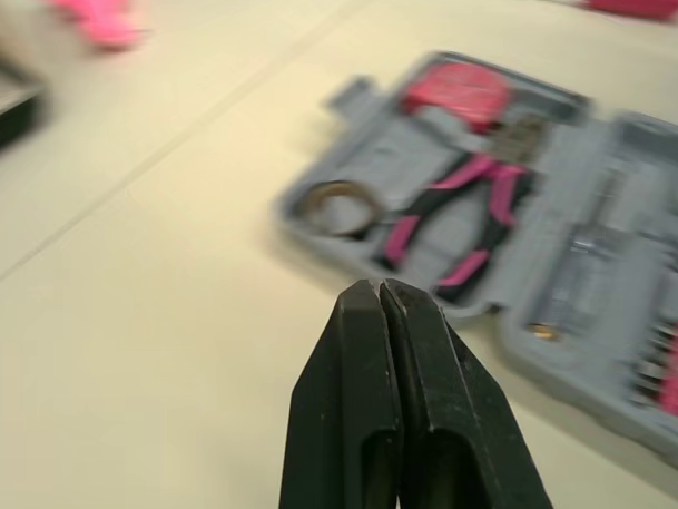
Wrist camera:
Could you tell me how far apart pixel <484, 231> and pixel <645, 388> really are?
Around 0.099 m.

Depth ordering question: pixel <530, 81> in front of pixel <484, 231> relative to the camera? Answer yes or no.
No.

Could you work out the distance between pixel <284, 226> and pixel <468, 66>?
Around 0.190 m.

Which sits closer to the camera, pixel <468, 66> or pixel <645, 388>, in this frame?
Pixel <645, 388>.

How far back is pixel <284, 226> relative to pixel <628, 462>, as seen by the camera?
Around 0.067 m.

